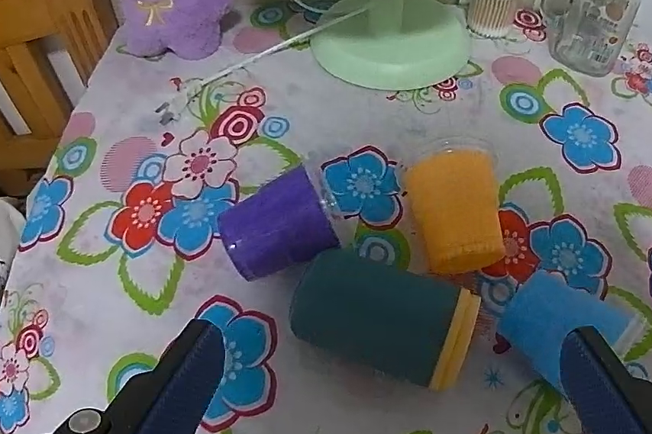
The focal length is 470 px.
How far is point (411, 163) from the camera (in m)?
0.40
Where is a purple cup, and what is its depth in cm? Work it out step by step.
Pixel: (278, 223)
Edges: (257, 192), (295, 265)
Size in the image = √((295 - 257)² + (265 - 192)²) = 82 px
Actual size ≈ 5.6 cm
Depth = focal length × actual size / size in the image = 470 × 5.6 / 82 = 32.1 cm
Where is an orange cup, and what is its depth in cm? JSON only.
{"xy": [457, 214], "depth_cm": 31.4}
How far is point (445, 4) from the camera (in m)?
0.52
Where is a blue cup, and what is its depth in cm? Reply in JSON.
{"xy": [547, 319], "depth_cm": 26.8}
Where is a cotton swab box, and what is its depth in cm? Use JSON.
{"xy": [497, 0], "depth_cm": 48.2}
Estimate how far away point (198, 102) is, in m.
0.44
